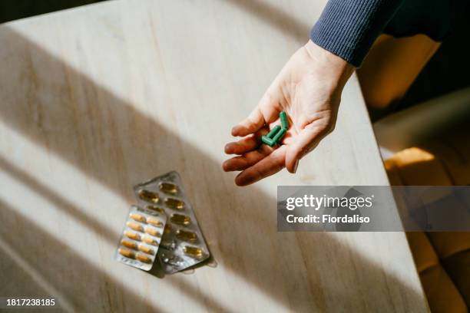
the blister pack @ column 177, row 225 actual length: 12 cm
the blister pack @ column 177, row 225 distance to camera: 86 cm
